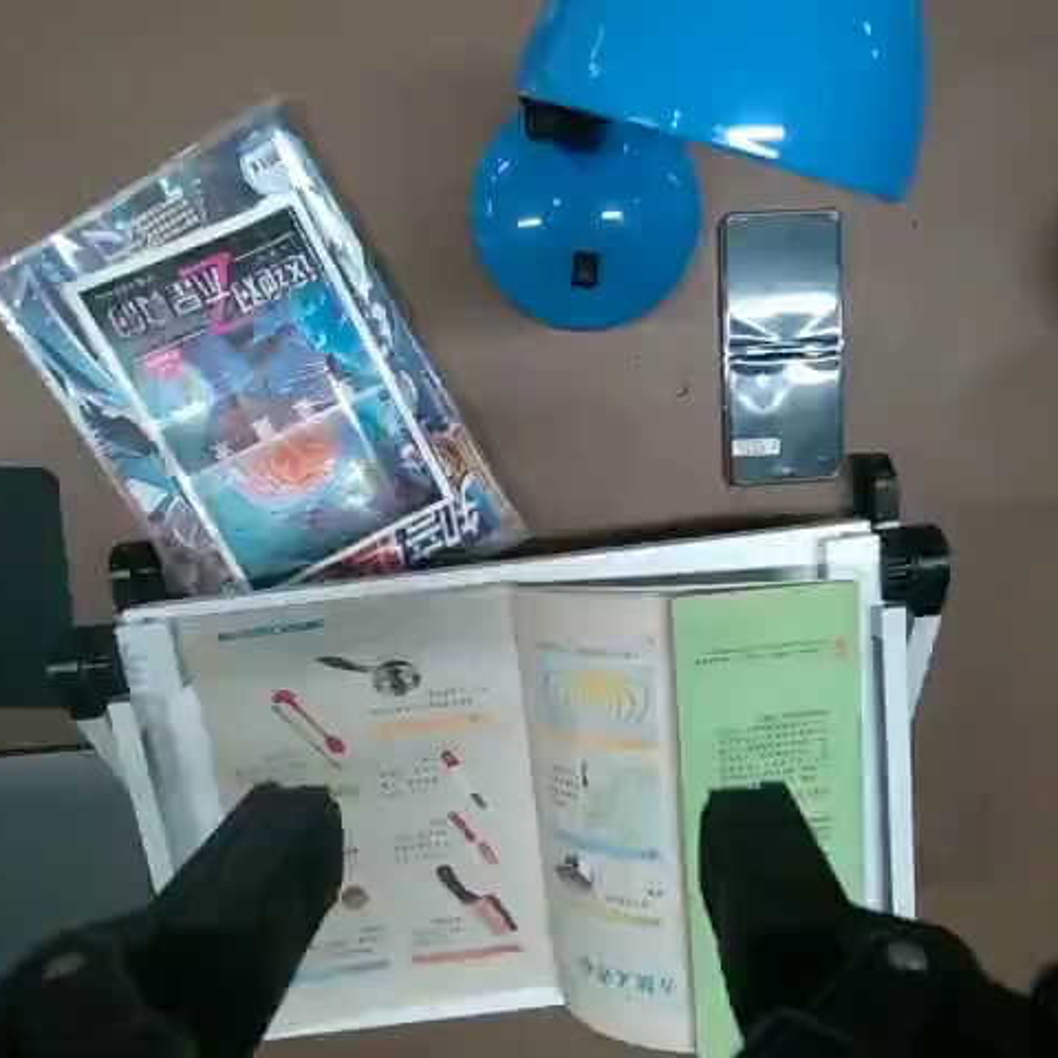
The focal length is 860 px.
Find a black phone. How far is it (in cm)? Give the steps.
Position in the image: (779, 340)
Edge pixels: (780, 210), (780, 486)
Apparent span = 486 - 210 = 276 px
Real span ≈ 17.0 cm
Depth = focal length * real span / apparent span = 860 * 17.0 / 276 = 53.0 cm
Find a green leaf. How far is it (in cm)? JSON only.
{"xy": [779, 750], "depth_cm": 39.9}
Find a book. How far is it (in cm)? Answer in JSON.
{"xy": [525, 772], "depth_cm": 45.4}
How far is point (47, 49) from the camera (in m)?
0.49
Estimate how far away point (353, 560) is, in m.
0.54
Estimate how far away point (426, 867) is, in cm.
46.6
